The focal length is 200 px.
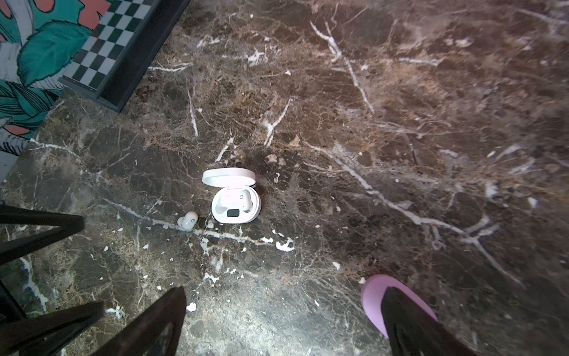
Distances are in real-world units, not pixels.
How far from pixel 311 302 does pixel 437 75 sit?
0.901ft

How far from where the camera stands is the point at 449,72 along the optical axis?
227mm

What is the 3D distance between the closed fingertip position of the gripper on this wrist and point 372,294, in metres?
0.12

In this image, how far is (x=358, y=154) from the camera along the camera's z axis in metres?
0.23

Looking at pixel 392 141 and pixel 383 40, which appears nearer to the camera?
pixel 392 141

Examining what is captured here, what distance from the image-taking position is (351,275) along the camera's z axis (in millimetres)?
200

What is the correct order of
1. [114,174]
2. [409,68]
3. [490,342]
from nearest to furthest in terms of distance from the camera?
[490,342] → [409,68] → [114,174]

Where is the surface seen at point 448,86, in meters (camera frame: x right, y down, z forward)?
(0.187, -0.103, 0.224)

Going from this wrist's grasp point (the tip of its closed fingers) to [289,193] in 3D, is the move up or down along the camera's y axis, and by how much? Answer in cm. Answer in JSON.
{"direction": "up", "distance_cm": 4.0}

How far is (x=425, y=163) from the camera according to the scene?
209 mm

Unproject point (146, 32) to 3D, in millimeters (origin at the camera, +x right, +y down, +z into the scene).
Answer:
(-235, -246, 346)

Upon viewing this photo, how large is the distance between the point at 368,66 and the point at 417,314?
0.877ft

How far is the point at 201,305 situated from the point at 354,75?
1.053 ft

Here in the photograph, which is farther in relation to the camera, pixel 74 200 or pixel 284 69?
pixel 74 200

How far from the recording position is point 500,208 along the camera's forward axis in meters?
0.18

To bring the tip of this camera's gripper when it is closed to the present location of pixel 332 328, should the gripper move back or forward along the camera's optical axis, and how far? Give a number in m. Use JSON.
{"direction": "forward", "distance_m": 0.098}

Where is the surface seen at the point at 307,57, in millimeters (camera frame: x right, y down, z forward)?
(36, -167, 282)

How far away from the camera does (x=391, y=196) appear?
0.21 meters

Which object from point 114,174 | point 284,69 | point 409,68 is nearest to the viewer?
point 409,68

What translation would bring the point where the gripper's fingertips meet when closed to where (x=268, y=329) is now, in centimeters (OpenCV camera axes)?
(-1.3, 9.0, 11.2)

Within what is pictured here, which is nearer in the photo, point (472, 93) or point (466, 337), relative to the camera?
point (466, 337)

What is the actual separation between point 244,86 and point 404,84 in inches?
8.35

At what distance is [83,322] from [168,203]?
0.16 metres

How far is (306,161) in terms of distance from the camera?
0.24 m

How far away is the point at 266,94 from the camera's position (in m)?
0.28

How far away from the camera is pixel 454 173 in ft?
0.66

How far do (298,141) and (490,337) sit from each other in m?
0.24
